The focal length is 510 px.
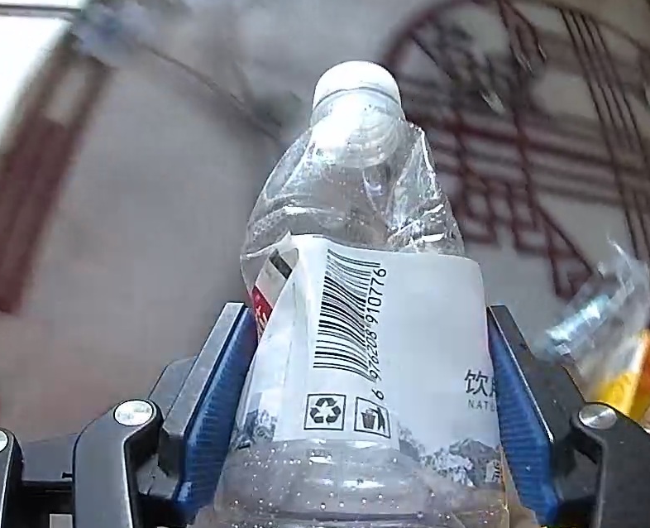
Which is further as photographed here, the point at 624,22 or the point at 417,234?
the point at 624,22

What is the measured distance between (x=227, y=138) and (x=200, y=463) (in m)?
0.248

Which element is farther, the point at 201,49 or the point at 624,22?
the point at 624,22

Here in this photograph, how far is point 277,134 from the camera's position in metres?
0.309

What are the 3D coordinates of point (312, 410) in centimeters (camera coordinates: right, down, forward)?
(-0.3, 2.8, 9.3)

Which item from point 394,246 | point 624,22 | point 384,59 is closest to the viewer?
point 394,246

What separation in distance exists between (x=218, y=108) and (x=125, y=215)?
94 mm

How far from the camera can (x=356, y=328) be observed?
105mm

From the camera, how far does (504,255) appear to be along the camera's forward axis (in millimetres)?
302

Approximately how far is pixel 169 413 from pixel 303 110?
0.876ft

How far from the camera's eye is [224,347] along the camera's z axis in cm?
10.4

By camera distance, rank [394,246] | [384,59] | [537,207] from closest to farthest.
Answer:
[394,246] → [537,207] → [384,59]

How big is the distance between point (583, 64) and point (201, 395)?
0.461m

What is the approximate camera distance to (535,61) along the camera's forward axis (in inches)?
15.44

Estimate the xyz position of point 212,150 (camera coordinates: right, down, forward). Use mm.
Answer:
(-68, -67, 296)

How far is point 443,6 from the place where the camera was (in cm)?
40.0

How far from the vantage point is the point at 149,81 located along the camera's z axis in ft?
1.014

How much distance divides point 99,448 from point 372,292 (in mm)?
65

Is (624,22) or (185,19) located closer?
(185,19)

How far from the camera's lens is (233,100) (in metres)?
0.314

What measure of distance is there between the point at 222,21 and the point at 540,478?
361mm

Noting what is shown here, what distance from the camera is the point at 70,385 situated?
0.743ft

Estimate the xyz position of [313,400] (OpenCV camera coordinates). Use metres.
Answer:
(-0.002, 0.026, 0.095)
